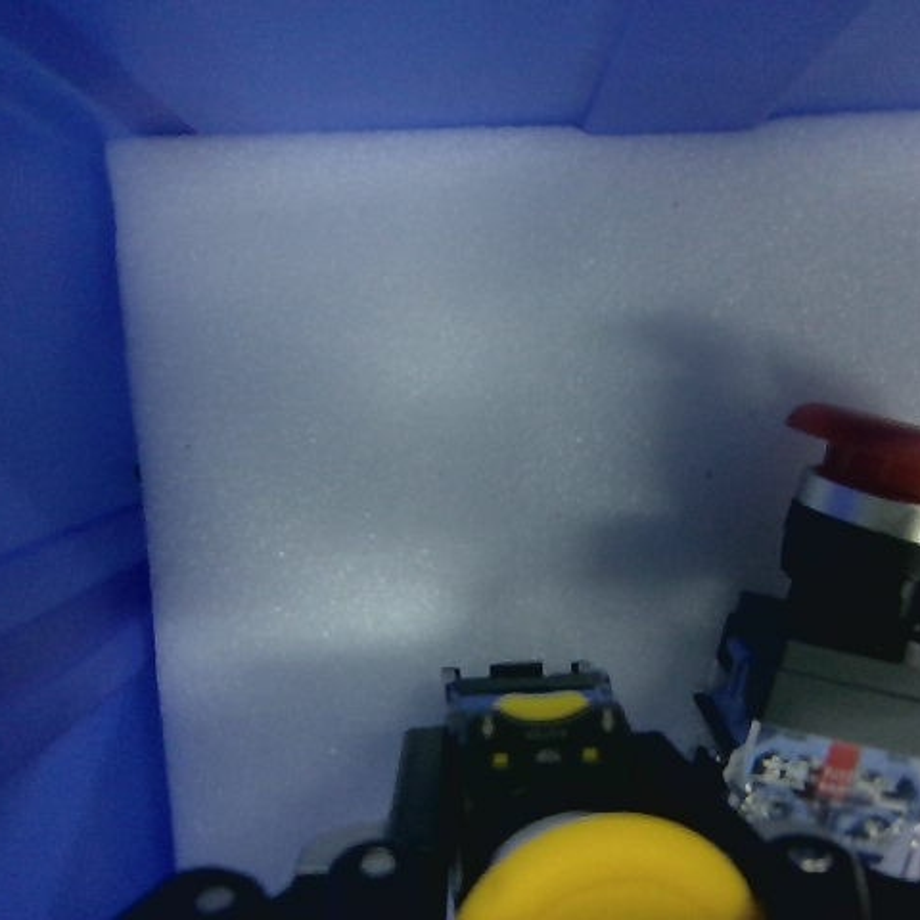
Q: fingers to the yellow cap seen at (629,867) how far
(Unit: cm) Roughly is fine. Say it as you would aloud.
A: Six centimetres
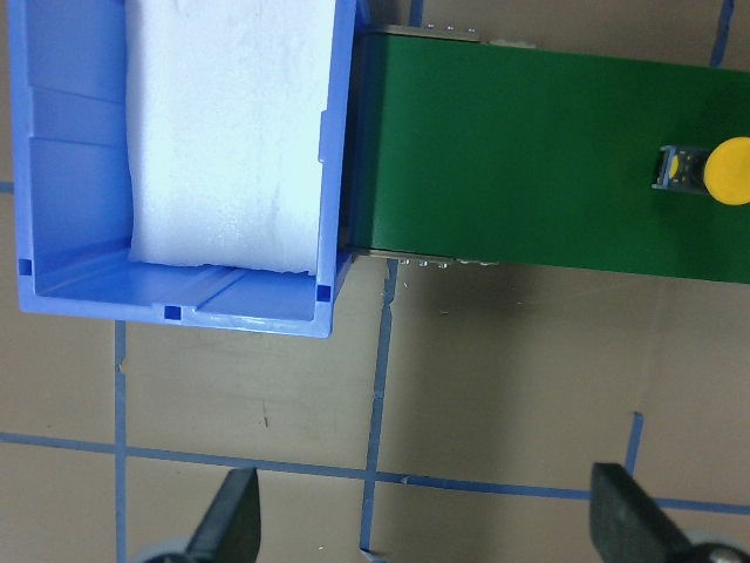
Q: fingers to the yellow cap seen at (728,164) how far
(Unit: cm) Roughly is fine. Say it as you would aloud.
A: Twenty-nine centimetres
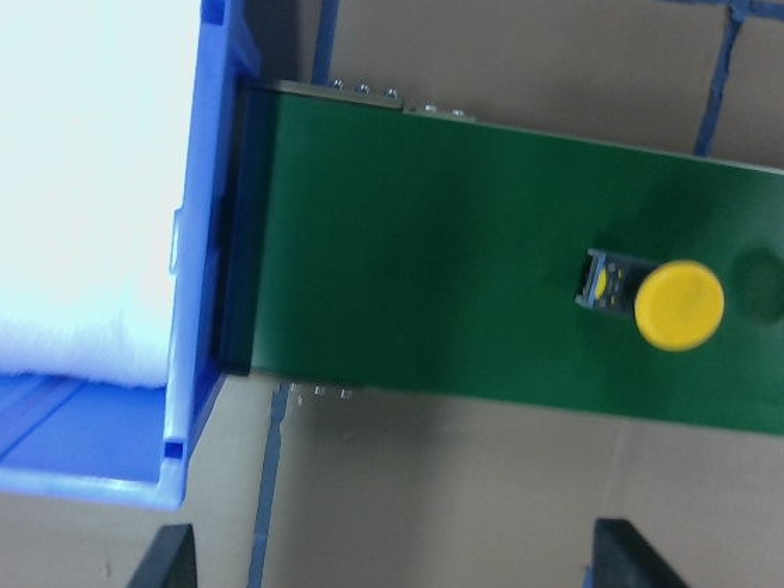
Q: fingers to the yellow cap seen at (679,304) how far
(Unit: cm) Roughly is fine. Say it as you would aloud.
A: Twenty-one centimetres
